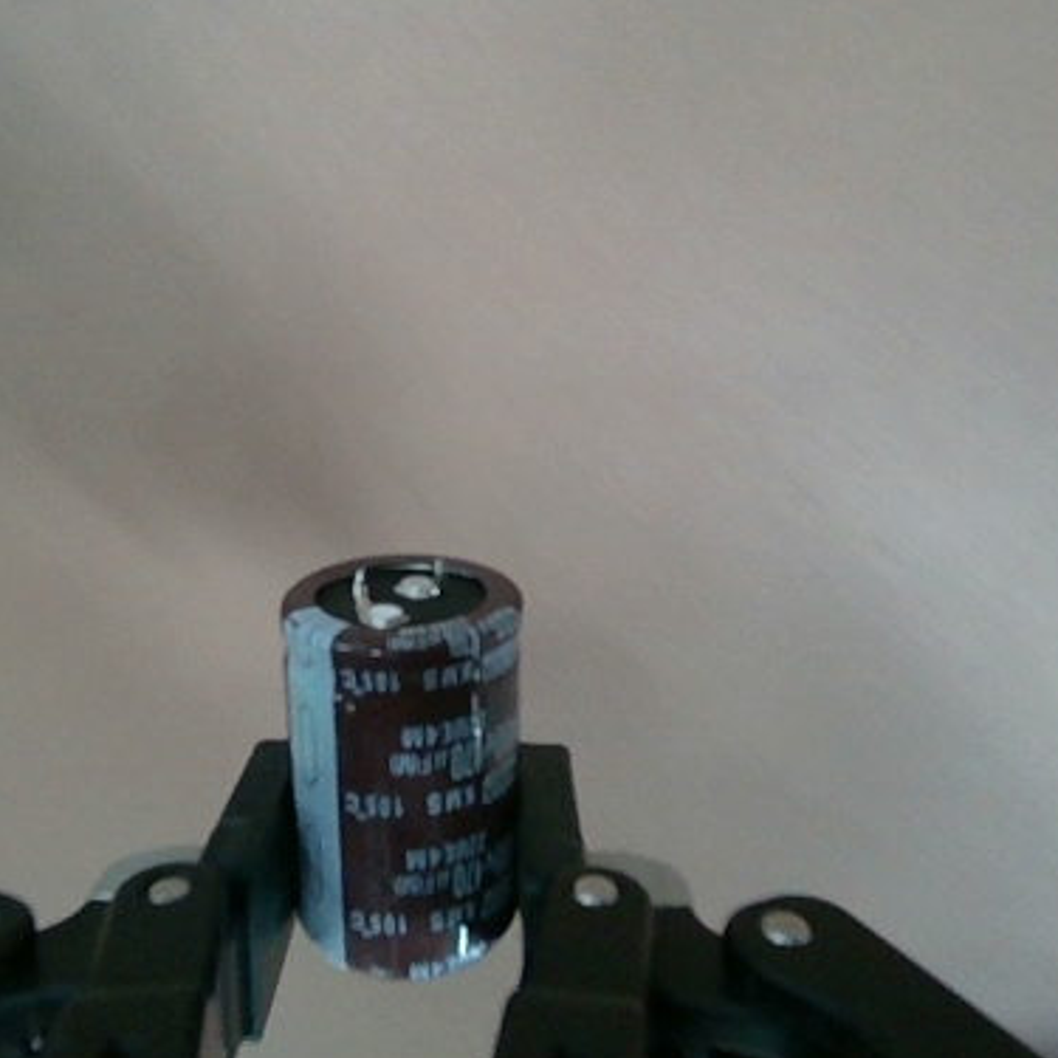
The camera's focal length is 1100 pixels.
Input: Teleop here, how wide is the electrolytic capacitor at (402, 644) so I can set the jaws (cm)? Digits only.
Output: 2.7
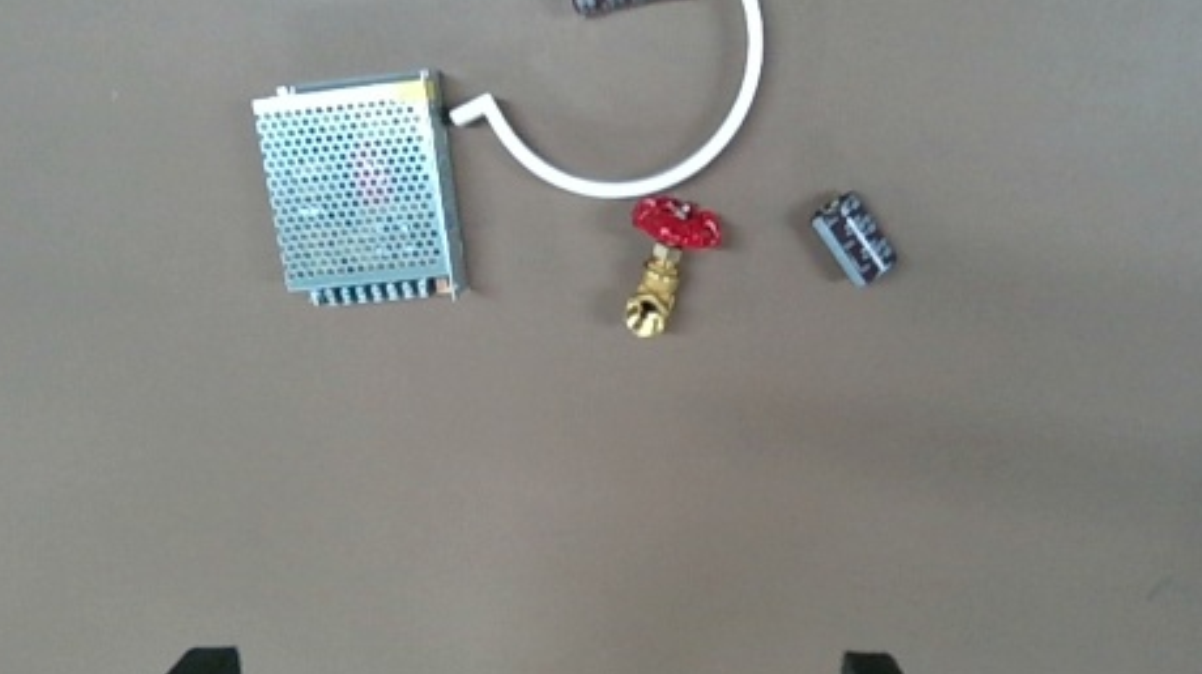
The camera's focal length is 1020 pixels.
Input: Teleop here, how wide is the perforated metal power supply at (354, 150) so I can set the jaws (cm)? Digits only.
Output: 10.5
